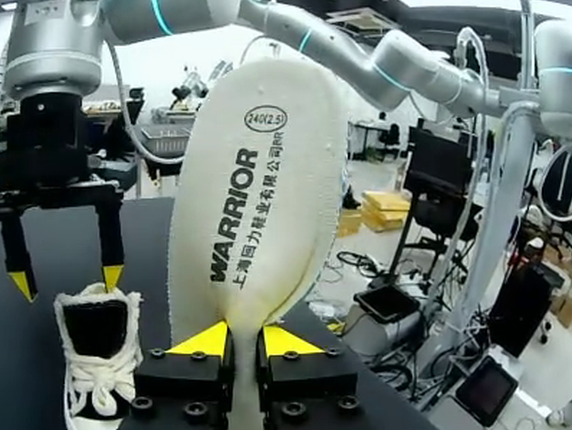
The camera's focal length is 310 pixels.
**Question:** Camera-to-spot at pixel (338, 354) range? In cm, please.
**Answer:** 8.4 cm.

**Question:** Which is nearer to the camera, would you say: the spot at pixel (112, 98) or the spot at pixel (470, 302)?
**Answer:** Looks like the spot at pixel (470, 302).

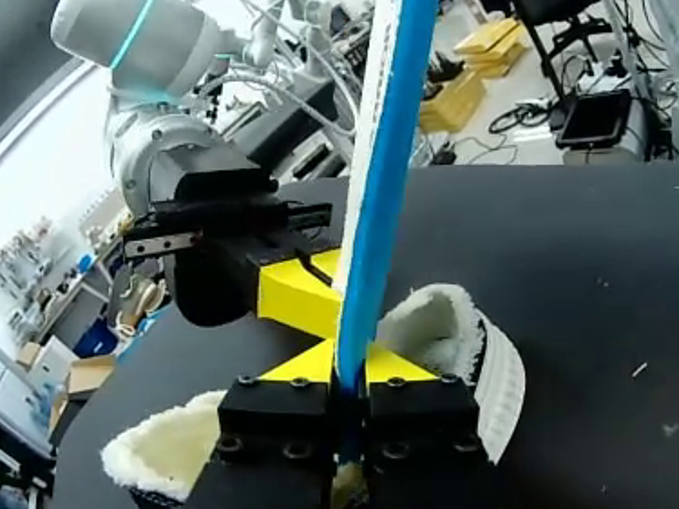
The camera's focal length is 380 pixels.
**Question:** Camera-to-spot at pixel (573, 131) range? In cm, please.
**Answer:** 85.4 cm.

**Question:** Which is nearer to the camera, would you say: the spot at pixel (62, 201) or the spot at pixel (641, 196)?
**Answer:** Looks like the spot at pixel (641, 196).

